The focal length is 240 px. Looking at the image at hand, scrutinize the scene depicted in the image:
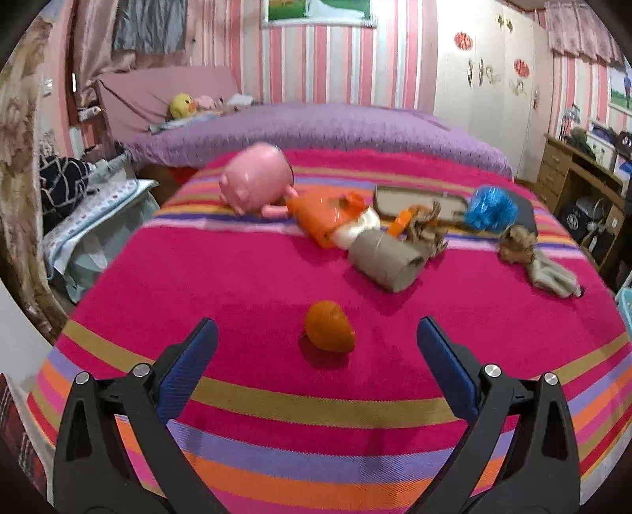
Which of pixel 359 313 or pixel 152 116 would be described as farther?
pixel 152 116

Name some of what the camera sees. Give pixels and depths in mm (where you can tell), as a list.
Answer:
- orange wrapper (325, 215): 236 mm
- grey rag (553, 274)
- cardboard tube (389, 261): 184 mm
- blue crumpled bag (490, 208): 249 mm
- brown crumpled scrap (516, 242): 205 mm
- pink pig toy (257, 182): 257 mm

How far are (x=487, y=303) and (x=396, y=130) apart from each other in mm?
991

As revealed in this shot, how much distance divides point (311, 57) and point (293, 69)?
0.26 meters

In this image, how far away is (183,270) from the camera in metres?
0.21

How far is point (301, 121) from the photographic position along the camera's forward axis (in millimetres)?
1077

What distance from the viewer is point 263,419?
0.372ft

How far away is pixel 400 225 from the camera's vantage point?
8.90 inches

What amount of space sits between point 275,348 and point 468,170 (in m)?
0.49

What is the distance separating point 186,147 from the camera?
39.14 inches

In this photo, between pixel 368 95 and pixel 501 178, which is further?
pixel 368 95

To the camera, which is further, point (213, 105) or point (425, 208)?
point (213, 105)

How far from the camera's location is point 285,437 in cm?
10.6

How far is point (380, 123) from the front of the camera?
1064mm

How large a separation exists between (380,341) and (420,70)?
3075mm

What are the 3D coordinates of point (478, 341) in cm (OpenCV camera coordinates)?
(12.6, 6.9, 14.9)

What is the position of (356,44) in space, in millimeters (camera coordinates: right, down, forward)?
(456, -2316, 1974)

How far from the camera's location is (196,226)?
0.26m
